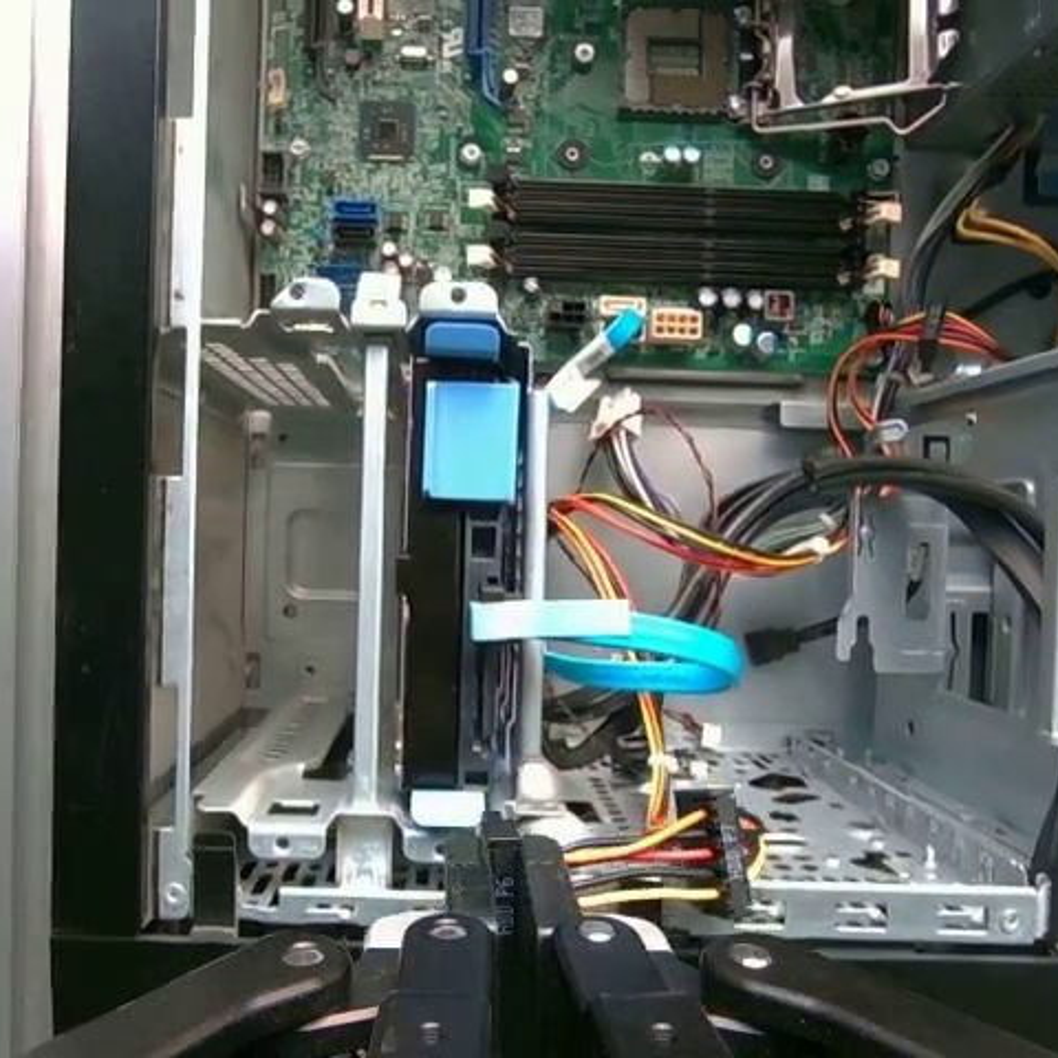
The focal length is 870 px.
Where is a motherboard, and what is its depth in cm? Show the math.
Location: (556, 153)
Edge pixels: (259, 180), (891, 188)
Apparent span = √((891 - 259)² + (188 - 180)²) = 632 px
Physical span ≈ 24.5 cm
Depth = focal length · physical span / apparent span = 870 · 24.5 / 632 = 33.7 cm
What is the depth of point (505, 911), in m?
0.14
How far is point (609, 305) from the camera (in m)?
0.33
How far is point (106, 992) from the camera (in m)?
0.18
